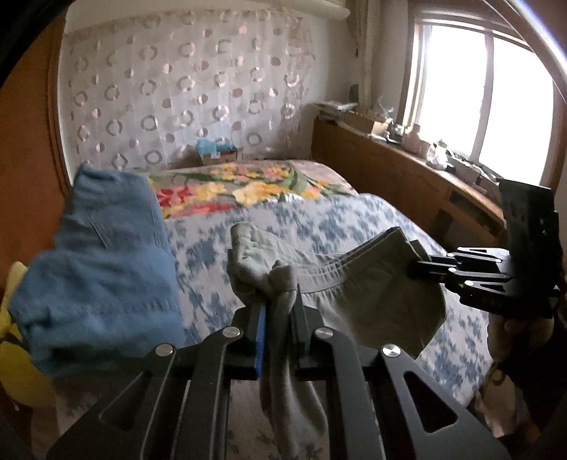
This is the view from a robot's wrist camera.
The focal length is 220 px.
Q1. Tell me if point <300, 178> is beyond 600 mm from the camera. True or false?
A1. true

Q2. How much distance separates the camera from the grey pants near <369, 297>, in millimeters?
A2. Close to 147 mm.

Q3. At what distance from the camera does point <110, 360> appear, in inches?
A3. Roughly 4.5 in.

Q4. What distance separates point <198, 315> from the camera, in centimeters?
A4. 22.0 cm from the camera.

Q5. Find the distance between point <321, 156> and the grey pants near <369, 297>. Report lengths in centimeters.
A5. Best guess: 207.0 cm.

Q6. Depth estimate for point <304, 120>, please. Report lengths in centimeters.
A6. 186.5 cm or so.

